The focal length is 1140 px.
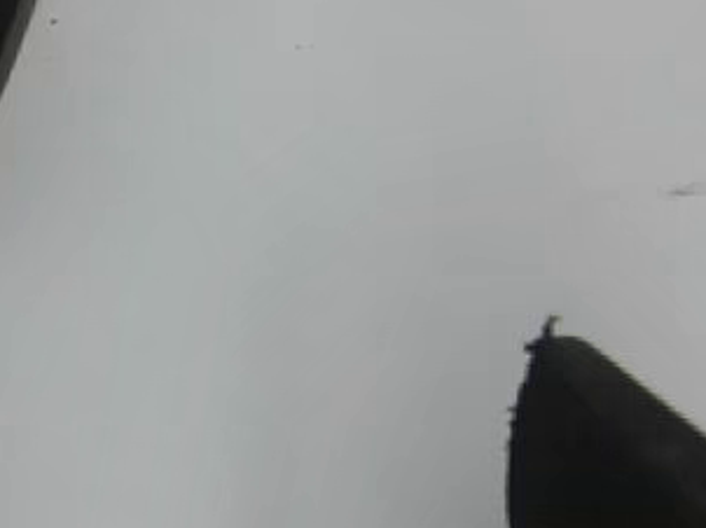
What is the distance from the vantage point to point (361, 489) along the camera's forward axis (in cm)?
34.5

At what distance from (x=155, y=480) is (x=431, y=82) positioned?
171mm

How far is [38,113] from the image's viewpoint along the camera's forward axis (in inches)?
16.17

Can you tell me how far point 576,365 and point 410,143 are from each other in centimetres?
29.2

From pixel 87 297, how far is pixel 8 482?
65 mm

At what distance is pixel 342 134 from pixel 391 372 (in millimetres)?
91

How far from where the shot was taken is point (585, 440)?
0.340 feet

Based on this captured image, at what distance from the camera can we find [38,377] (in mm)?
362

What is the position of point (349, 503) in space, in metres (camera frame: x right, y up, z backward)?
(-0.001, -0.070, -0.343)

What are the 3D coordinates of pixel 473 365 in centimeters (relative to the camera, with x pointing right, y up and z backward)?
(3.7, -3.1, -36.3)

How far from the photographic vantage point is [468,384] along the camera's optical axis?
0.360 meters

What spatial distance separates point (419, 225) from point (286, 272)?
0.047 metres

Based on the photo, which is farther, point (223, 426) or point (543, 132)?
point (543, 132)

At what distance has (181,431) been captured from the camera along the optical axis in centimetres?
35.4

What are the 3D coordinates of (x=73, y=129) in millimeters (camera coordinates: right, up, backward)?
(-101, 49, -407)

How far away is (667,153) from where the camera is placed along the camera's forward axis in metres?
0.399

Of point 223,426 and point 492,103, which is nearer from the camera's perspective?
point 223,426

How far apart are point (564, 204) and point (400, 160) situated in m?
0.056

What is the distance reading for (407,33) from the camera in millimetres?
425

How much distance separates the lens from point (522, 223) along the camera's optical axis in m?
0.386
